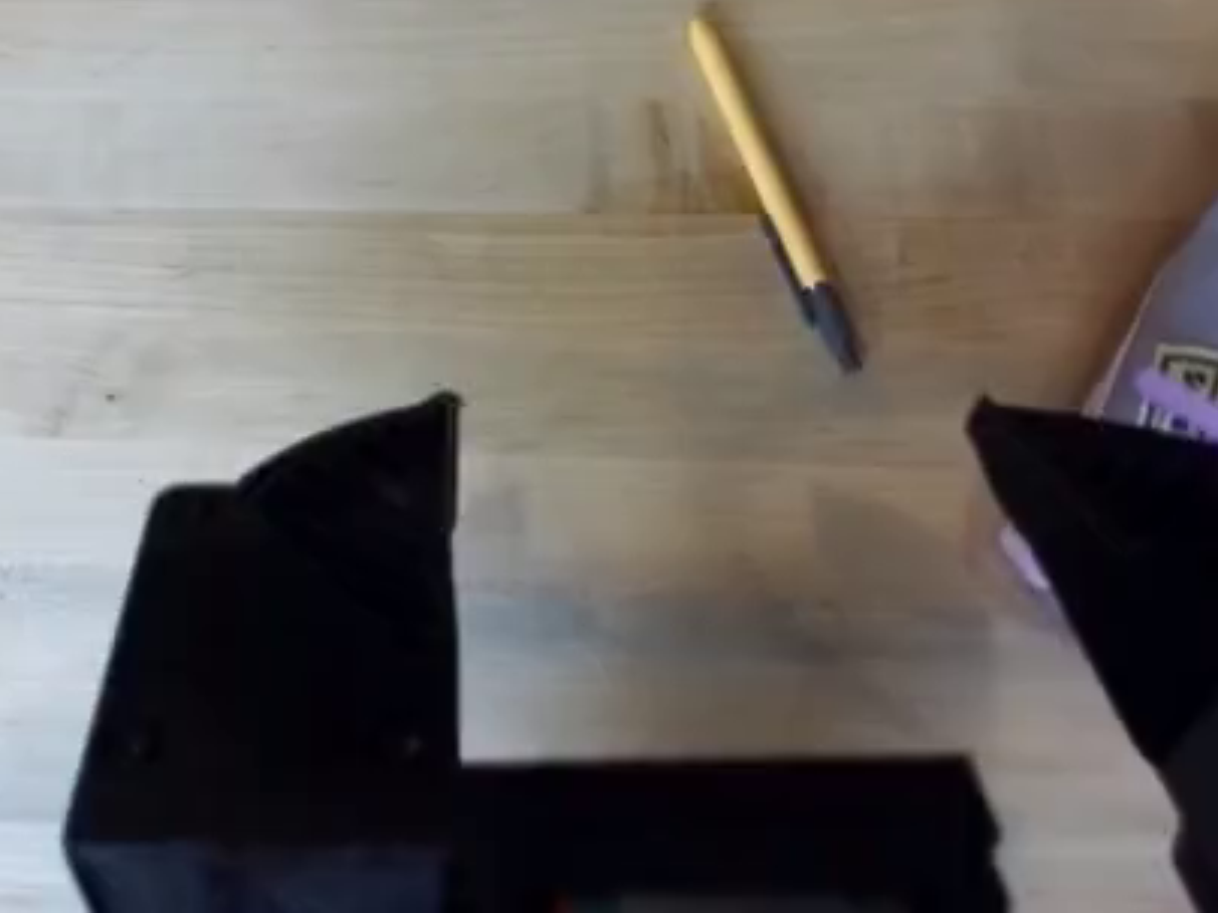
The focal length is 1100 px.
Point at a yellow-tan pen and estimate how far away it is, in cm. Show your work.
Position in the image: (800, 263)
Endpoints: (696, 20), (850, 370)
Size in the image = sqrt((850 - 696)**2 + (370 - 20)**2) = 382 px
True size ~ 14.6 cm
Distance from the camera = focal length * true size / size in the image = 1100 * 14.6 / 382 = 42.0 cm
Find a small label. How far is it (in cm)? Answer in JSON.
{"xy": [1189, 366], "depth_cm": 34.1}
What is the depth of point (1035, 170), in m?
0.40
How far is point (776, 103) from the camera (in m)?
0.42
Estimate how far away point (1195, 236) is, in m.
0.36
